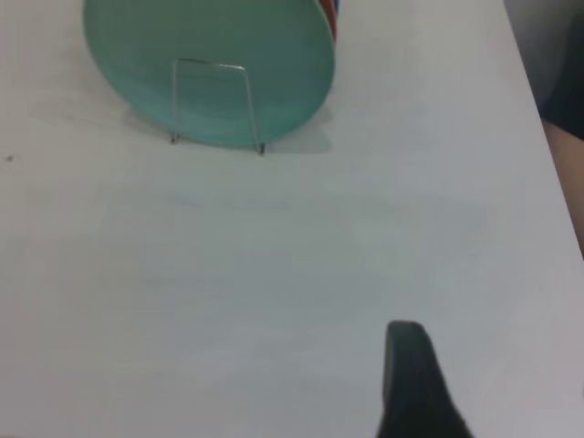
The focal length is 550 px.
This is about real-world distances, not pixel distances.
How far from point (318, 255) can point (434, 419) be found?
397mm

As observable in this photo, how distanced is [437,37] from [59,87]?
412mm

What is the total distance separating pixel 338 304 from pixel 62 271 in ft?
0.748

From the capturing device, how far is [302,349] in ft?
1.442

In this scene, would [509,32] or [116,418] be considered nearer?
[116,418]

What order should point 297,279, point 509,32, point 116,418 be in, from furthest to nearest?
point 509,32, point 297,279, point 116,418

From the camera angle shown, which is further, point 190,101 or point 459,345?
point 190,101

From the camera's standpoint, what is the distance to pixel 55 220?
48.2 cm

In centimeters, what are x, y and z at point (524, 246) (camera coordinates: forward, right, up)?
(50.3, 21.3, -2.1)

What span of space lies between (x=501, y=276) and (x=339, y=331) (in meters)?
0.154

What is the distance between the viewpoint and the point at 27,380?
412 millimetres

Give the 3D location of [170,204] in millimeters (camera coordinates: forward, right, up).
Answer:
(498, -105, 17)

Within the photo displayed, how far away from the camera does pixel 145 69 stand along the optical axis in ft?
1.684

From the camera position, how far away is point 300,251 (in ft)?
1.587

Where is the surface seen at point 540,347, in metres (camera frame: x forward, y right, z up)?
(0.456, 0.206, -0.101)

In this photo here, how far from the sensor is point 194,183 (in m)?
0.512

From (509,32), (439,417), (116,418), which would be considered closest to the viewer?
(439,417)

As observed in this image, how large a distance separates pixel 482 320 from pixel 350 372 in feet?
0.398

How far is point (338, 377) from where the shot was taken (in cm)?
43.0

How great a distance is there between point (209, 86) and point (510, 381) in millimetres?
364

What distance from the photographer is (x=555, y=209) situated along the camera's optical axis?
526 mm

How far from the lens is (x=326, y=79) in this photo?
1.595 feet

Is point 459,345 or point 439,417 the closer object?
point 439,417
